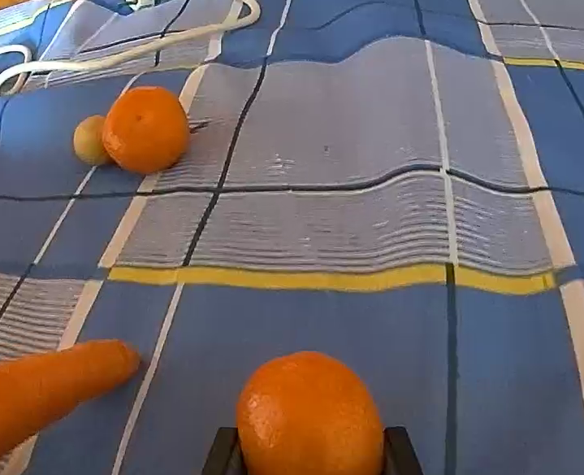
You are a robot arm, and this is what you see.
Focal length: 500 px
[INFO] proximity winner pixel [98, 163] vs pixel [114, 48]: pixel [98, 163]
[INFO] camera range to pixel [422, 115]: 21.0cm
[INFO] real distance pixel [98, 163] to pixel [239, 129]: 7.2cm
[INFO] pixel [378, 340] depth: 14.1cm
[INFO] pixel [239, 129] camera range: 23.3cm
